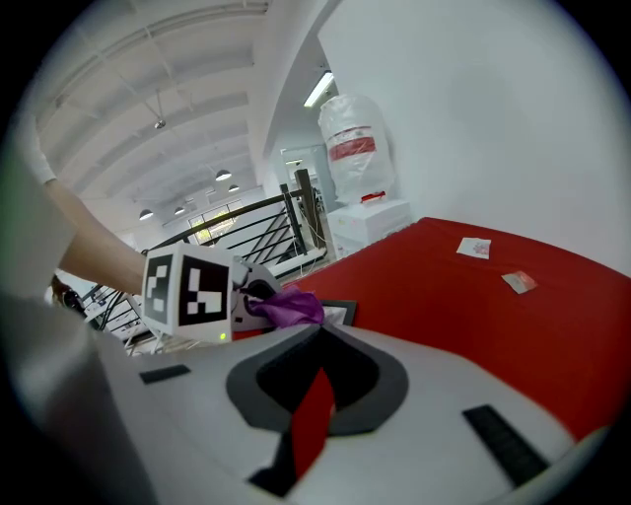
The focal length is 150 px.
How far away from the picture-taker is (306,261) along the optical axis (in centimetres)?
214.3

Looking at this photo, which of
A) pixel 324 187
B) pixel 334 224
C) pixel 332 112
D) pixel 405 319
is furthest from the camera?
pixel 324 187

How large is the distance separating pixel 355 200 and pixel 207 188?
5819mm

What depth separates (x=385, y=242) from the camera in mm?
474

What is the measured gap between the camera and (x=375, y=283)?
1.034 ft

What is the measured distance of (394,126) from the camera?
509mm

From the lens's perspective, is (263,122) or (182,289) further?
(263,122)

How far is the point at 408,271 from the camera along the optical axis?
31.6cm

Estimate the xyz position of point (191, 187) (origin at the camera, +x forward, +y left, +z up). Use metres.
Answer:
(4.067, 4.430, 2.193)

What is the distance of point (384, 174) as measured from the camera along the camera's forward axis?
1.728 feet

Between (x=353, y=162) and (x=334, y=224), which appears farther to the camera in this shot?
(x=334, y=224)

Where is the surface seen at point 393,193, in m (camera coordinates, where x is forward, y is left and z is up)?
(0.677, -0.379, 0.285)

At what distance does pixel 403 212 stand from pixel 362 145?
32.6 cm

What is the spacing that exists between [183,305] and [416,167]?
782 millimetres

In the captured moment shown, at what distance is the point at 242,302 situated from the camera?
0.173m

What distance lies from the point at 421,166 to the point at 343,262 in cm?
52.9

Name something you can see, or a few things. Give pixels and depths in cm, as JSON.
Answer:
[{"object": "cloth", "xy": [287, 308], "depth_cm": 21.0}]

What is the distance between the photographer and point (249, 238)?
2358 millimetres
